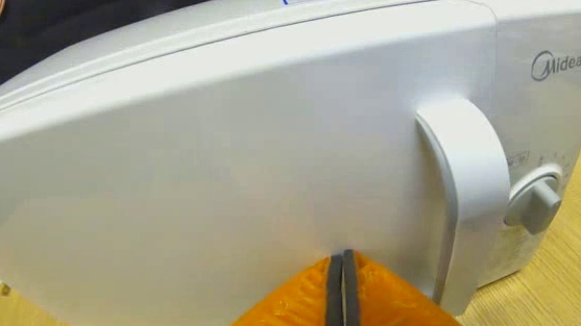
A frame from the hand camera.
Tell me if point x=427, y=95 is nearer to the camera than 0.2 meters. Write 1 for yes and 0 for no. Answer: 1
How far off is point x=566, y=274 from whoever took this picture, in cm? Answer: 21.3 centimeters
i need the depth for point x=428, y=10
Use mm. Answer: 92 millimeters
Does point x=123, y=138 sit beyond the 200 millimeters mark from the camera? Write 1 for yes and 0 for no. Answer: 0
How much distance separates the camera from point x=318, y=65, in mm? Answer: 92 millimeters
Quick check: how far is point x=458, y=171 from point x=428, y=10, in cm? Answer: 6.1 centimeters
